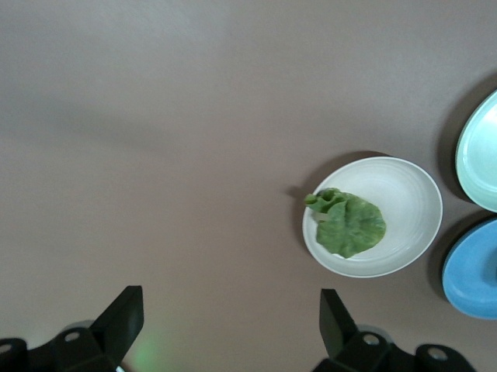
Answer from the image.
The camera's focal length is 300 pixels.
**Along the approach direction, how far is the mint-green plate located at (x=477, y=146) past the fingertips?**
24.9 cm

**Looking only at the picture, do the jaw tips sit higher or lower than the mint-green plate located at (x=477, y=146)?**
lower

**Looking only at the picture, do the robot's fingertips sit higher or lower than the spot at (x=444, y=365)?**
higher

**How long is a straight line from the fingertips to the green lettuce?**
32.9 cm

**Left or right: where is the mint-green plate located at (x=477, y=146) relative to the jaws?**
right

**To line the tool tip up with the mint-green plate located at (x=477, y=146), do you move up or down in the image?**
up

